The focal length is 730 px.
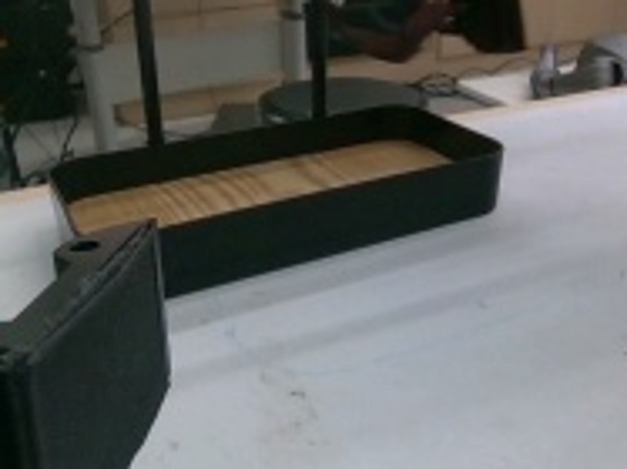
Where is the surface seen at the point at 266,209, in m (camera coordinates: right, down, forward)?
(-0.019, -0.010, 0.304)

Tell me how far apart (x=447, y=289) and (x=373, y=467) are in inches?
4.51

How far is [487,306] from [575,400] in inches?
2.61

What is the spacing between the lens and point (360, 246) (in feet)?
1.11

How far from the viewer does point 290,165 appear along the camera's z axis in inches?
16.26

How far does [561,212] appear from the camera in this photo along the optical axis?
15.20 inches

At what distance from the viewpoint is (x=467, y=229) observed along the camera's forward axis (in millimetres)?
367

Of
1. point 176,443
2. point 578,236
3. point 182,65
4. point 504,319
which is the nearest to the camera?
point 176,443

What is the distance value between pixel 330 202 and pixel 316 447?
0.13 metres

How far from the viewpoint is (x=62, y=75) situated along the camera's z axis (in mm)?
2552

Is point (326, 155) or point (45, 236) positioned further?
point (326, 155)

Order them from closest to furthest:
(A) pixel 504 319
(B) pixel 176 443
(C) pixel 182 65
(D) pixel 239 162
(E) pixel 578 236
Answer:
(B) pixel 176 443, (A) pixel 504 319, (E) pixel 578 236, (D) pixel 239 162, (C) pixel 182 65

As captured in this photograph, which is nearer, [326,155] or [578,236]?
[578,236]

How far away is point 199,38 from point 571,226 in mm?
1921

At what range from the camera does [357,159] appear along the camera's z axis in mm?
417

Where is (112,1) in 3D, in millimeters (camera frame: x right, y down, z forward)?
(-455, -532, 1677)

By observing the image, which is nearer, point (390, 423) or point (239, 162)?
point (390, 423)

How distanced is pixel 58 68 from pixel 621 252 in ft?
8.16

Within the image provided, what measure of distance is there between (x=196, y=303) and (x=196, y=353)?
38mm

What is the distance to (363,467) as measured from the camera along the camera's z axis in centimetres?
20.8

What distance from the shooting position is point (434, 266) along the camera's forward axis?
1.073 ft

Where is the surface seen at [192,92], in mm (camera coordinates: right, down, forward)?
(-329, -394, 2029)

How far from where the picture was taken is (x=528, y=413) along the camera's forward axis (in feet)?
0.75
